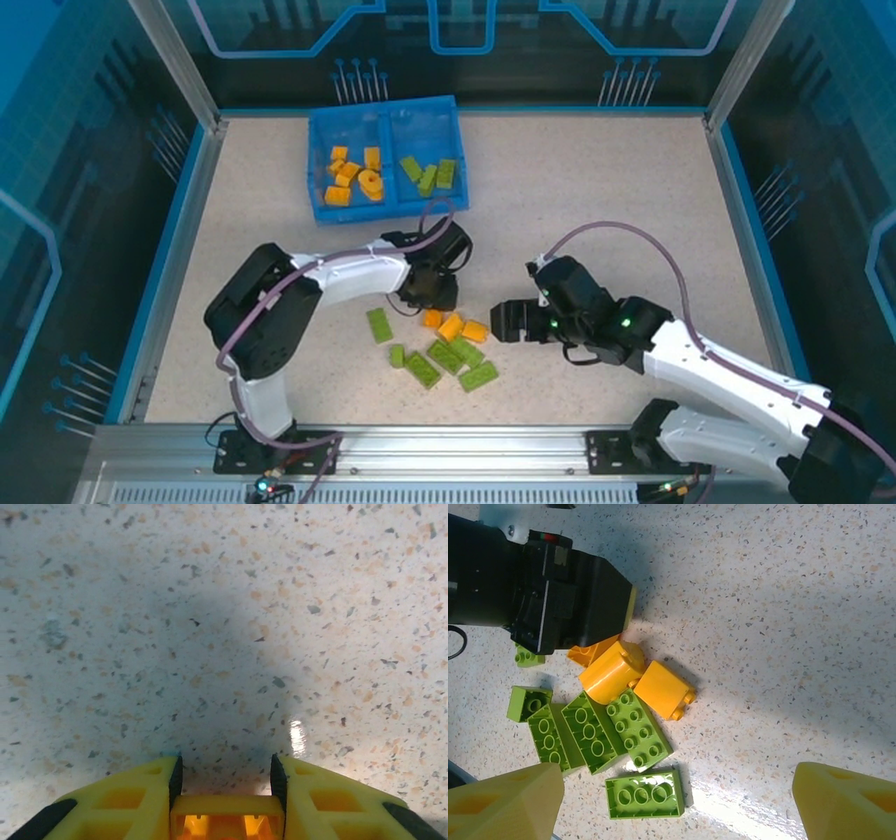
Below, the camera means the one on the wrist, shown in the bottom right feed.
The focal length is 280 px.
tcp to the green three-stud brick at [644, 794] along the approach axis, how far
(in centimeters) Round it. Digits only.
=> 8
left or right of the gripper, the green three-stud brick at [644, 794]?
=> left
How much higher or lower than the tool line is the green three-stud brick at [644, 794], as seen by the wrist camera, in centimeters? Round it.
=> down 11
